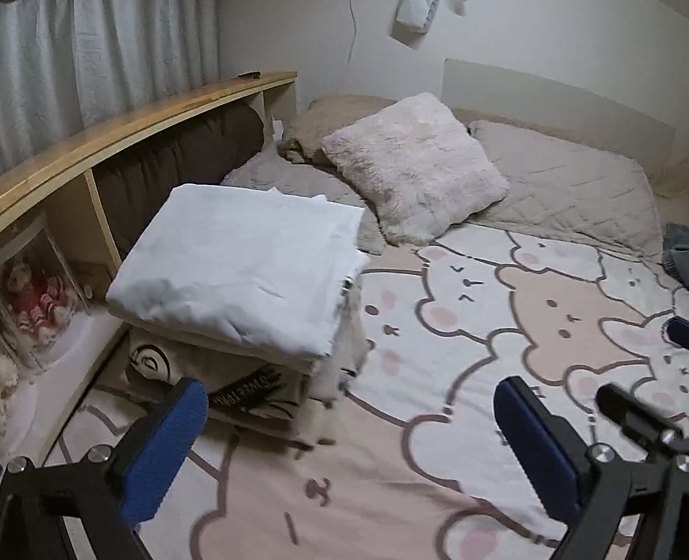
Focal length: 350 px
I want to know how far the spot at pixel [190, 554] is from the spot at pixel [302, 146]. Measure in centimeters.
85.3
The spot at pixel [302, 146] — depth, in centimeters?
82.4
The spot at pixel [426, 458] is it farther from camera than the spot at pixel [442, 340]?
No
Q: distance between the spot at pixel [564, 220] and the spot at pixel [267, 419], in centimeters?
86.3
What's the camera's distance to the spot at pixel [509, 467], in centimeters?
34.1
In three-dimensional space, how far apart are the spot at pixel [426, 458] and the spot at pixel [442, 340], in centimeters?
21.1
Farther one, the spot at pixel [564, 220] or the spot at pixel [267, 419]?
spot at pixel [564, 220]
